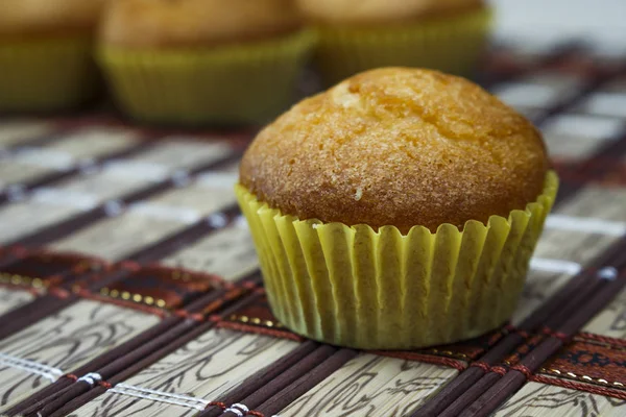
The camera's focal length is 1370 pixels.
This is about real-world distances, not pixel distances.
Tell me how far it is between point [322, 325] and point [346, 113]. Round it. Write numbers in words.
Answer: two inches
Tell me how far it is between point [177, 288] and the baked cupcake at [395, 209]. Round it. Write numbers in words.
Answer: three inches
Is the camera closer to point [177, 288] than to the baked cupcake at [395, 209]?
Answer: nope
What distance is the yellow paper cupcake liner at [395, 274] from the camera at? Round it. Write numbers in words.
Answer: twelve inches
Compute the depth of point [406, 94] in camera coordinates. Round it. Write numbers in words.
Answer: twelve inches
Along the viewing direction, how far away is point [322, 325]? Round it. Write numbers in words.
Answer: twelve inches
Could you estimate how far point [346, 113] is from the camera? Round it. Write numbers in words.
Answer: twelve inches
